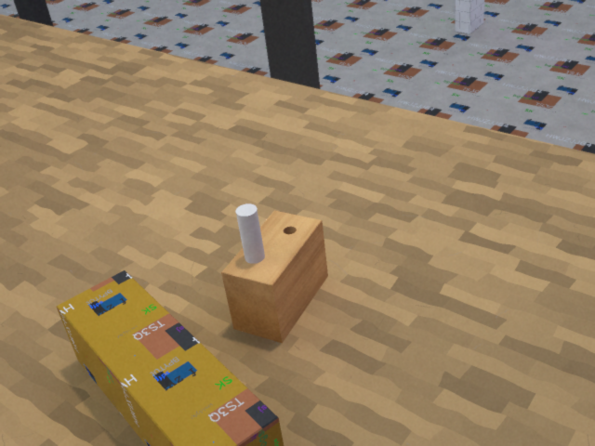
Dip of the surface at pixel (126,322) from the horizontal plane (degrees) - 0°
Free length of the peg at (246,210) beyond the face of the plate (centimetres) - 4.3 cm
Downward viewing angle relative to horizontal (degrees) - 36°
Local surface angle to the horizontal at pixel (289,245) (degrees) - 0°
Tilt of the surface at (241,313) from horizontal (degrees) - 90°
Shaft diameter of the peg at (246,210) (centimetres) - 1.5 cm
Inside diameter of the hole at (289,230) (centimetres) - 1.0 cm
